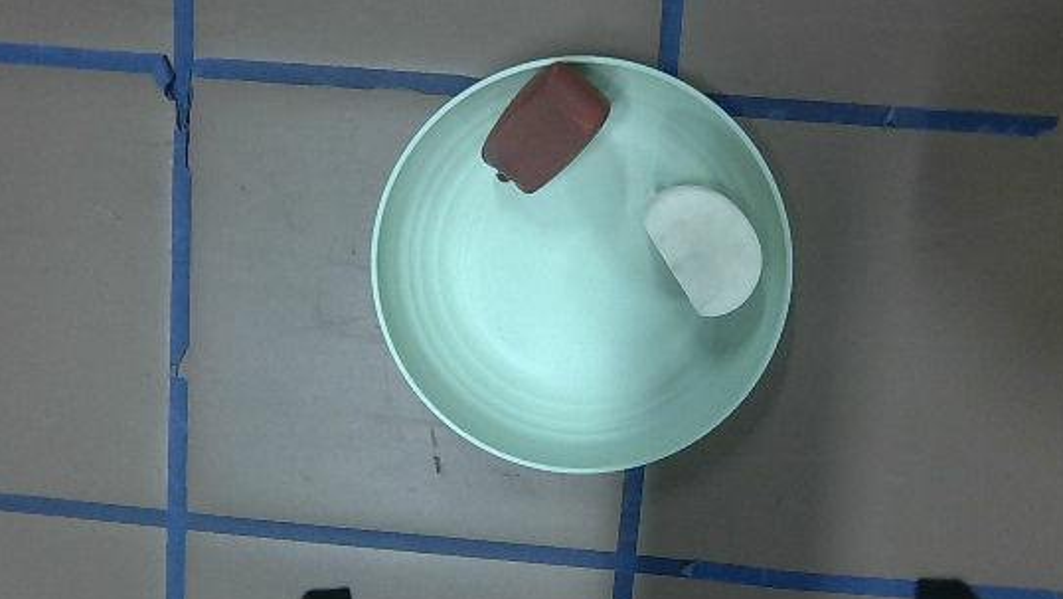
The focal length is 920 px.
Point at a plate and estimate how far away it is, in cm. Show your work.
Location: (540, 327)
Endpoints: (372, 263), (791, 263)
Size in pixels = 791 - 372 = 419 px
True size ≈ 19.7 cm
Depth = focal length × true size / size in pixels = 920 × 19.7 / 419 = 43.3 cm
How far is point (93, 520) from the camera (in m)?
0.49
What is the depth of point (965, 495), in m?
0.47
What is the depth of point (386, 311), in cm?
43.7
